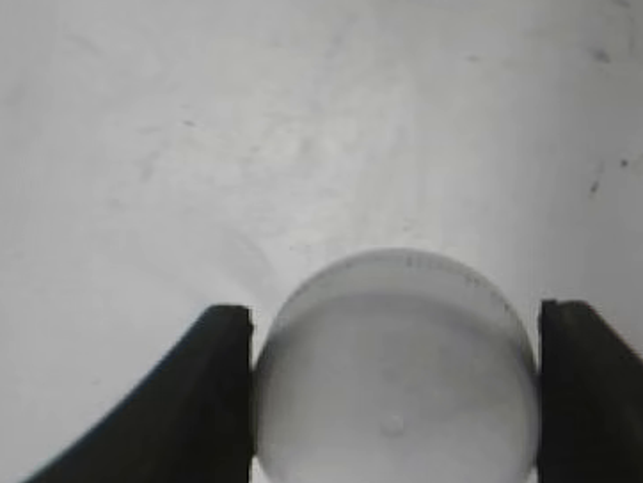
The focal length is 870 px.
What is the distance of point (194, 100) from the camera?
233 millimetres

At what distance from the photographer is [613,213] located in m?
0.233

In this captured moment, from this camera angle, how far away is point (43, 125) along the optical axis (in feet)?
0.787

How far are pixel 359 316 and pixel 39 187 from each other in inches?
6.39

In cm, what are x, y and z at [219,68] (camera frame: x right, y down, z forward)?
(-2.7, -4.5, 22.9)

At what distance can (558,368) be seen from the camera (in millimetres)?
104

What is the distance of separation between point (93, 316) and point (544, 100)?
0.142 meters

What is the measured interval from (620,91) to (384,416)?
0.471 ft

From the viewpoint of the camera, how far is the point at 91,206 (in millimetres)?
248

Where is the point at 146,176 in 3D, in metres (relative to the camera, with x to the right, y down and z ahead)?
(-0.047, -0.018, 0.243)

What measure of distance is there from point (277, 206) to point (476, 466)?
141 mm

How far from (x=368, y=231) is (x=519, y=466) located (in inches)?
5.37

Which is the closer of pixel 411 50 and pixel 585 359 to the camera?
pixel 585 359

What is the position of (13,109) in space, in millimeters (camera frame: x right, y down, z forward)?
(-81, -35, 239)

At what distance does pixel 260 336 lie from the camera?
0.847 ft

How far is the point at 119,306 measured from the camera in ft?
0.852

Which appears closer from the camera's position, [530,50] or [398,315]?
[398,315]

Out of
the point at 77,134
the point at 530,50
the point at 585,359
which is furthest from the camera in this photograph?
the point at 77,134

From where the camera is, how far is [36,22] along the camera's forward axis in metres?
0.229

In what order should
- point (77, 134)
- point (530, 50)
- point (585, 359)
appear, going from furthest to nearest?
1. point (77, 134)
2. point (530, 50)
3. point (585, 359)

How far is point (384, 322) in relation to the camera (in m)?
0.108

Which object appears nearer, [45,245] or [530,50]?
[530,50]

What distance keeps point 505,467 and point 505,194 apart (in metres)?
0.134
